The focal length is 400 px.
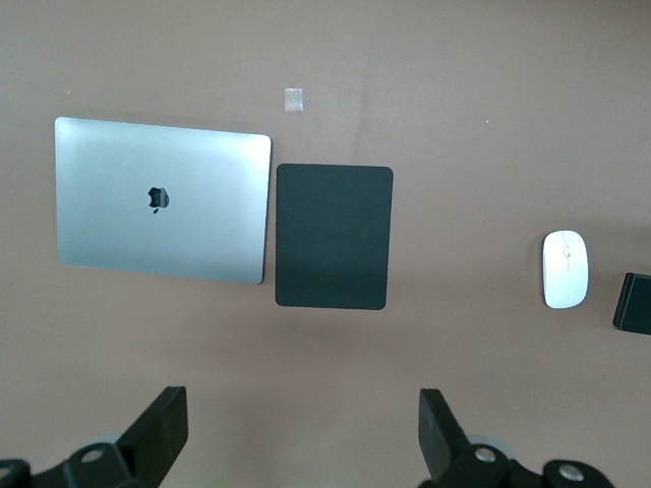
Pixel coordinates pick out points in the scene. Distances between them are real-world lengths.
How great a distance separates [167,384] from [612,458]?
70.3 centimetres

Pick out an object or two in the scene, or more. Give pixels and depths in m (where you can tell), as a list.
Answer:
- phone [637, 304]
- mouse [566, 269]: 0.542 m

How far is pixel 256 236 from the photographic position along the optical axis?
0.559 metres

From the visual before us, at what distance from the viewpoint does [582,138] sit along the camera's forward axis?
0.533 metres

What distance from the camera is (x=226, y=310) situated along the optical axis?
0.589 m

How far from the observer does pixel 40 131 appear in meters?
0.554

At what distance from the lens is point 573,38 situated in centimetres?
51.2

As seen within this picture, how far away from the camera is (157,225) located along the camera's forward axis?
1.841 feet

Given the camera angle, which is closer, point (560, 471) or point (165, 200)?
point (560, 471)

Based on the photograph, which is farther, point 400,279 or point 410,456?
point 410,456

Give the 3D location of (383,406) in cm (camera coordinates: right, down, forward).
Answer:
(8.5, 24.4, 60.7)

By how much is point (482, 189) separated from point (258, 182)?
0.312 m

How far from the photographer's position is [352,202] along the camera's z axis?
55.6cm

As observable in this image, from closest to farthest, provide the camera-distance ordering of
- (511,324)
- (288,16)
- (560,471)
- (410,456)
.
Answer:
(560,471) → (288,16) → (511,324) → (410,456)

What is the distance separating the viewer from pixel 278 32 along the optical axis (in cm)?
52.2

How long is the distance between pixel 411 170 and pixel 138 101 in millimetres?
390

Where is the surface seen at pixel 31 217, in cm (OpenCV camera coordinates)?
(-43.8, -4.6, 57.5)

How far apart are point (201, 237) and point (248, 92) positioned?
21.2cm
